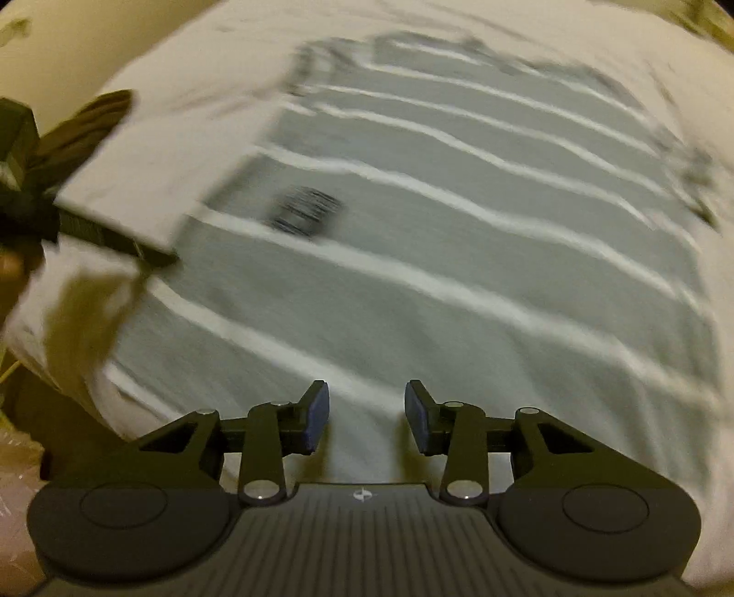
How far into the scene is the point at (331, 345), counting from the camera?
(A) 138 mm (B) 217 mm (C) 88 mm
(B) 217 mm
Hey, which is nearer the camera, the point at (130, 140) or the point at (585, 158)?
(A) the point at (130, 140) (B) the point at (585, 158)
(B) the point at (585, 158)
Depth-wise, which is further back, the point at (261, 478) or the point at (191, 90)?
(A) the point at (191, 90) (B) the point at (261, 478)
(A) the point at (191, 90)
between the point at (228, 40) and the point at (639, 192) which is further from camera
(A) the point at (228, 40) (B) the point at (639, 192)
(A) the point at (228, 40)
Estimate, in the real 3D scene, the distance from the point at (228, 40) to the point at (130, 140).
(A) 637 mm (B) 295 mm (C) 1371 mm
(B) 295 mm
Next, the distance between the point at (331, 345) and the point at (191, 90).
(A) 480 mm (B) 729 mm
(A) 480 mm
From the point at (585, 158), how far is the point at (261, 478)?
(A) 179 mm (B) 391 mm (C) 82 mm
(B) 391 mm
